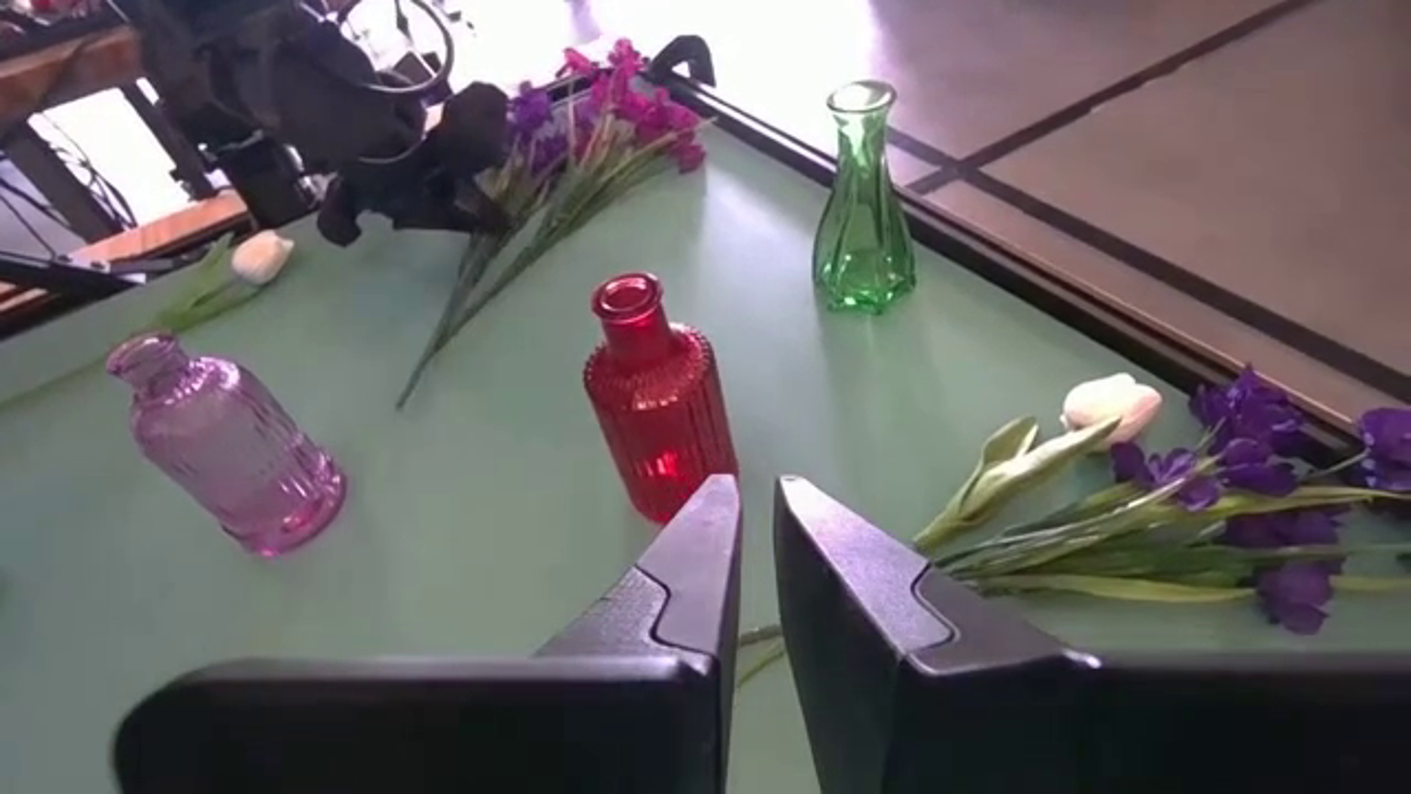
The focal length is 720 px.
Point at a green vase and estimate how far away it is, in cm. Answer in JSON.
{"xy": [865, 256], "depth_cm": 43.7}
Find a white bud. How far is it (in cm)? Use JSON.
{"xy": [1105, 398], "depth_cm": 34.0}
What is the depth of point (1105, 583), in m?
0.291
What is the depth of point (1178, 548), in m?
0.294
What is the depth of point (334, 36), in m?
0.392
